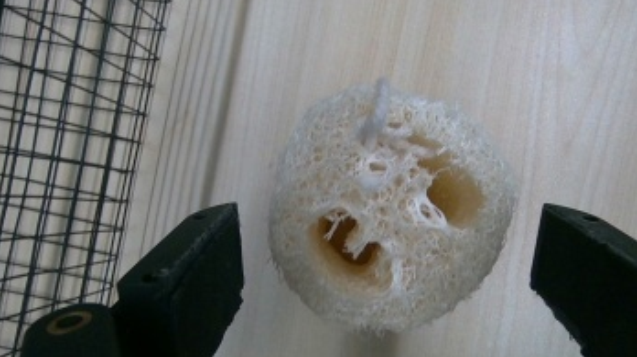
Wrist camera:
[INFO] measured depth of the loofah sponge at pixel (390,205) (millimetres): 97
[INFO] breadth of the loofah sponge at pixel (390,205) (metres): 0.058
